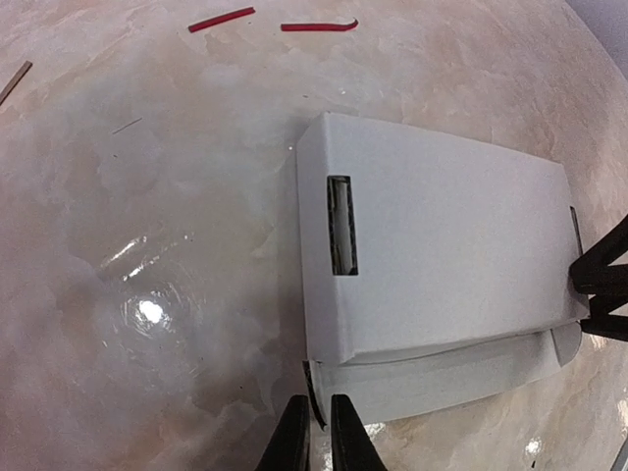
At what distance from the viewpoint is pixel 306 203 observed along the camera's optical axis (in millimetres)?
117

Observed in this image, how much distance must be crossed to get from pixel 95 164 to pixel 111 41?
65mm

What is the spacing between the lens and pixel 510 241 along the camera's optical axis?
117mm

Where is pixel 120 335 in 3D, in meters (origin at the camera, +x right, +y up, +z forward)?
(-0.063, -0.032, 0.097)

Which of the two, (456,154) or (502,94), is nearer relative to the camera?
(456,154)

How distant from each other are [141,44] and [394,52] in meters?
0.13

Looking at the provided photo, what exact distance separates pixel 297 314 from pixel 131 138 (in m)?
0.09

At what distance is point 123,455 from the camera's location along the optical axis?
85 millimetres

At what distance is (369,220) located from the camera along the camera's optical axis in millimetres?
102

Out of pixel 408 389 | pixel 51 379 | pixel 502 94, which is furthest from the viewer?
pixel 502 94

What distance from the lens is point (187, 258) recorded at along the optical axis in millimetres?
110

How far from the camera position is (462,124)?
0.538ft

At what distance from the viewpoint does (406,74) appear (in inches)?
6.37

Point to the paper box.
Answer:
[442,246]

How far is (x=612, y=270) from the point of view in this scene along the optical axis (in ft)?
0.33

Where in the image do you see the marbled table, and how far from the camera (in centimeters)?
(147, 255), 10.6 centimeters

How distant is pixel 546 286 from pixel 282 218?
0.11m

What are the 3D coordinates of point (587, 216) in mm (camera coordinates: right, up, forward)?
(184, 13, 184)

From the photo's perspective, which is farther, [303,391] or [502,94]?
[502,94]
